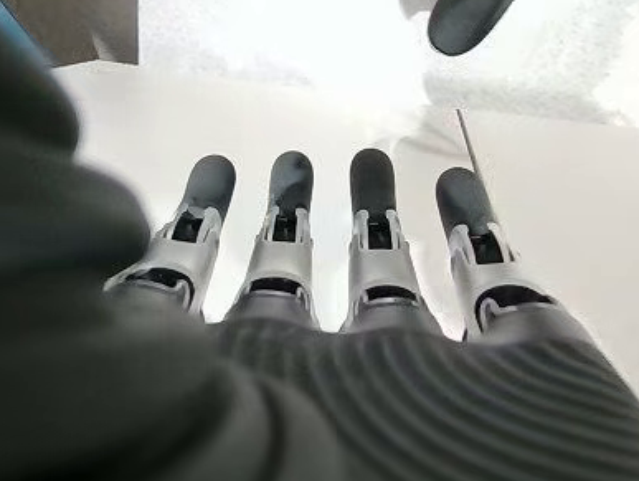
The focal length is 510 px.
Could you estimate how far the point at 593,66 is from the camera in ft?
1.956

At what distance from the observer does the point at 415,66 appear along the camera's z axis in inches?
23.78

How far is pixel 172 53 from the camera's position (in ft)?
2.019

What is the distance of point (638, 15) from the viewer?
0.568 m

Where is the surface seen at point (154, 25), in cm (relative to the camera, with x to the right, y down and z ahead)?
(-20.5, -26.6, 60.4)

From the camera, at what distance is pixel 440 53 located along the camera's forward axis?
0.598 m

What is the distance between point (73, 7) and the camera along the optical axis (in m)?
0.603

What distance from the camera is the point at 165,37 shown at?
60.8cm

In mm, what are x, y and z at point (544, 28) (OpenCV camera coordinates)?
(258, -244, 580)

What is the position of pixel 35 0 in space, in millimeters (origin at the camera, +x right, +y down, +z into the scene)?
(-355, -298, 603)

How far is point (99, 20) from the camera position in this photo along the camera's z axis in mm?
608

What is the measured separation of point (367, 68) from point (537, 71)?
7.84 inches

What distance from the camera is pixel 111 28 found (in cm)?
61.1
